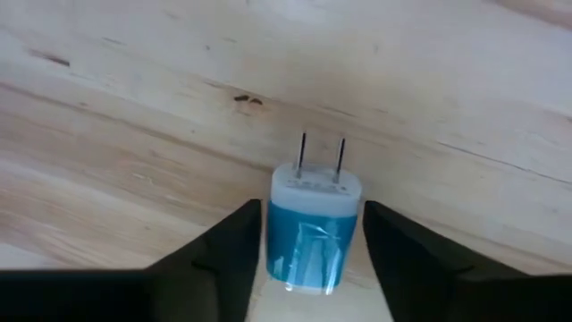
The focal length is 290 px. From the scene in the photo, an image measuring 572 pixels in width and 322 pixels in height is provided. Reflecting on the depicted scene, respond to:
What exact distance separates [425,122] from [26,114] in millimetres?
155

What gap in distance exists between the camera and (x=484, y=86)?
0.096m

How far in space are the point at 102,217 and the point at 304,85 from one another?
104 millimetres

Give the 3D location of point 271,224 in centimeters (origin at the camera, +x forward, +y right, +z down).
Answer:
(9.4, -0.5, 2.0)

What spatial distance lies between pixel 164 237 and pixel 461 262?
112 mm

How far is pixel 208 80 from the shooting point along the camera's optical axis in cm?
10.5

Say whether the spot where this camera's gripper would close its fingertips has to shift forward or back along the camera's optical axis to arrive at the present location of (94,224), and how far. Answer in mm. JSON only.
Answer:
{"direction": "forward", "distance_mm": 19}

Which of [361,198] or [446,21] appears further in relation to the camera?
[361,198]

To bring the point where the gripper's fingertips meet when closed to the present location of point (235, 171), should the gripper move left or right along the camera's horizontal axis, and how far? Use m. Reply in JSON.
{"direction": "left", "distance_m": 0.031}

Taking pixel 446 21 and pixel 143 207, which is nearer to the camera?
pixel 446 21

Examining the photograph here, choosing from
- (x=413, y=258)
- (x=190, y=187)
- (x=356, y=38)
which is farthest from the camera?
(x=190, y=187)

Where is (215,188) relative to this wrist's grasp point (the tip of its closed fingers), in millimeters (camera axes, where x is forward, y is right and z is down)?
(8, -39, -8)

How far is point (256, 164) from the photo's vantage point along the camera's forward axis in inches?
4.41

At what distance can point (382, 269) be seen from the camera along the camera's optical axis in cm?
8.9

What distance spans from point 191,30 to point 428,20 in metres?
0.079

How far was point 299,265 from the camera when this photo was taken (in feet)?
0.302

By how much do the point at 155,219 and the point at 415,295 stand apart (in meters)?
0.103

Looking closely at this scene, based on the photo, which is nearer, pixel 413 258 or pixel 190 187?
pixel 413 258

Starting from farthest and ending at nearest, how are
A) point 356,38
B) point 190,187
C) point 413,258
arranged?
point 190,187 > point 356,38 > point 413,258

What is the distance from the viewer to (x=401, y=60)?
0.096 m

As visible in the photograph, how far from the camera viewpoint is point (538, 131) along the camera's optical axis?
98mm

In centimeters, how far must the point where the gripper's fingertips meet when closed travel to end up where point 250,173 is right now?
2.9

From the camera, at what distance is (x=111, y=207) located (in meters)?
0.125

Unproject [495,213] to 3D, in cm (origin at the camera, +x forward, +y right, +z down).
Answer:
(10.8, 7.9, 1.9)

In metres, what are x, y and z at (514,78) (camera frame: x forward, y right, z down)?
(0.094, 0.075, -0.028)

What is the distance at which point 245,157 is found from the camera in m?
0.112

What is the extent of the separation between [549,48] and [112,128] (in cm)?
15.5
